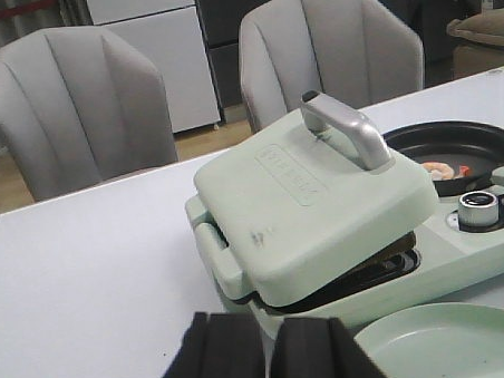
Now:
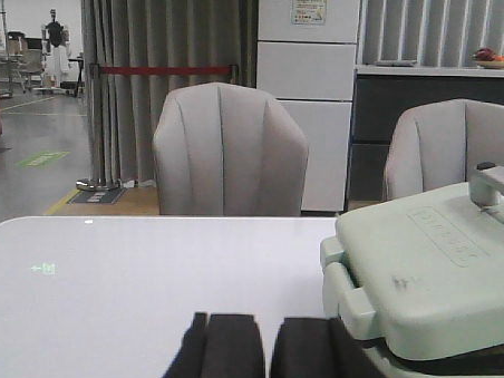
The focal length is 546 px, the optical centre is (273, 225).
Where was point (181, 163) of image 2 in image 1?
[32, 127]
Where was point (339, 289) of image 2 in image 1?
[209, 254]
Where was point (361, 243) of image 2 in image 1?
[220, 200]
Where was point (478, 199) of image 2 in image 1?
[313, 125]
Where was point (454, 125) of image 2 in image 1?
[294, 20]
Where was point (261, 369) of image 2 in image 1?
on the gripper
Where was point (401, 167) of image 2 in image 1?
[256, 78]
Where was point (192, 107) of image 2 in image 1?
[23, 64]
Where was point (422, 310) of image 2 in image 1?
[279, 261]
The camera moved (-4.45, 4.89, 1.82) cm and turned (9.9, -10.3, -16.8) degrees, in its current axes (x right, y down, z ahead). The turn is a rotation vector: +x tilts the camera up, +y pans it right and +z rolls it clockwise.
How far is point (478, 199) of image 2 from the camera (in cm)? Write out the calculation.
Same point in image 1: (313, 125)
Lens distortion: small
With the camera's turn undone = (313, 125) rotated by (-9.9, 10.3, 16.8) degrees = (426, 248)
Shift in x = 426 − 478 = -52 px
Pixels from centre = 426 − 273 = 153 px
Depth = (focal length × move right − pixels from centre × move ahead) / shift = (546 × (-4.45) − 153 × 1.82) / (-52) = (-2429.7 − 278.46) / (-52) = -2708.16 / (-52) = 52.1 cm
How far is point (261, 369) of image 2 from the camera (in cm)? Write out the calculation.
Same point in image 1: it moves with the camera, so can't triangulate
Depth by eye ≈ 9.7 cm
